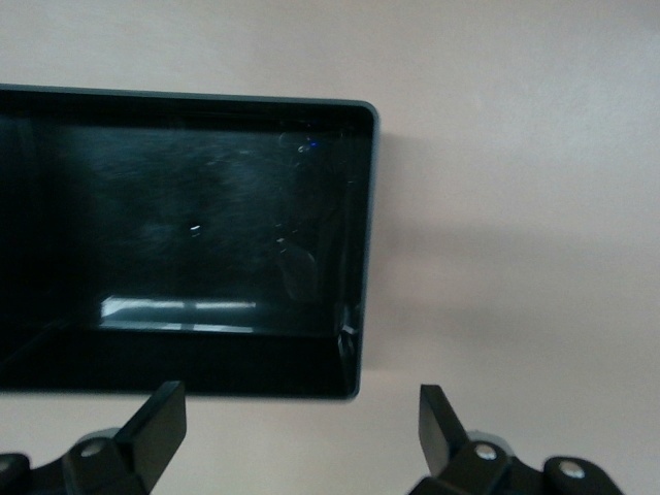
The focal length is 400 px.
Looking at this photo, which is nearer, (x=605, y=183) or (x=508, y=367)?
(x=605, y=183)

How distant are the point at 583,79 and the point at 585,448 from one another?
16.68 inches

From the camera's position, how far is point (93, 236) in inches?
15.43

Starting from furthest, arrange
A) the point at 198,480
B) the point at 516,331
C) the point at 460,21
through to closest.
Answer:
the point at 198,480, the point at 516,331, the point at 460,21

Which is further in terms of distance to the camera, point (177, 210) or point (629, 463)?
point (629, 463)

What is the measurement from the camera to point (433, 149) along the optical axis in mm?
380

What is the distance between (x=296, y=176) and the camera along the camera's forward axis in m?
0.382

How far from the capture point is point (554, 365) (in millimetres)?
450

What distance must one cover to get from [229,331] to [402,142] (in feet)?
0.859

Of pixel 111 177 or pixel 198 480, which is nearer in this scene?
pixel 111 177

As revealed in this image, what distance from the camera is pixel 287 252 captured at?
40.3 cm

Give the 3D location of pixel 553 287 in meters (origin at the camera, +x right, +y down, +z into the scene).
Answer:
(0.236, 0.041, 0.423)

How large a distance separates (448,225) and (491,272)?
2.81 inches

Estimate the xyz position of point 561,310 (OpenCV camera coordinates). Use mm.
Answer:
(249, 67, 431)

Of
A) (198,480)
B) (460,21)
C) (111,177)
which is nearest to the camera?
(460,21)

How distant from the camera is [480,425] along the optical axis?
0.469 m

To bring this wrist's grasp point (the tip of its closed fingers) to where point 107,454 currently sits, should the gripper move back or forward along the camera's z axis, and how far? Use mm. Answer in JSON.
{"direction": "back", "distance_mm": 59}

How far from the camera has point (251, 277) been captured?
0.410 metres

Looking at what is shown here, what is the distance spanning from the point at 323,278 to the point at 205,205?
0.137 meters

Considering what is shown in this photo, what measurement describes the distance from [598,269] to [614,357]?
0.368 feet

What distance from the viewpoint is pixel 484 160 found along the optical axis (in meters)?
0.384

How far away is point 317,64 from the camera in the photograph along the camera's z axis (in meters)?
0.357

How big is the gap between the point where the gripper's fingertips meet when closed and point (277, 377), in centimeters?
20.1

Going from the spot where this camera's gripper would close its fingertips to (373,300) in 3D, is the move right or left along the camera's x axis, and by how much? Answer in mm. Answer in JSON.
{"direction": "right", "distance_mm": 54}

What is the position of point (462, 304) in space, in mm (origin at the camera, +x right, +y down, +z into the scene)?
(139, 59, 426)

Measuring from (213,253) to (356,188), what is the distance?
0.157 meters

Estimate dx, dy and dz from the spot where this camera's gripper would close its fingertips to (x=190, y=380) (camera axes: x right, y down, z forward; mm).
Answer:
(-111, 53, 177)
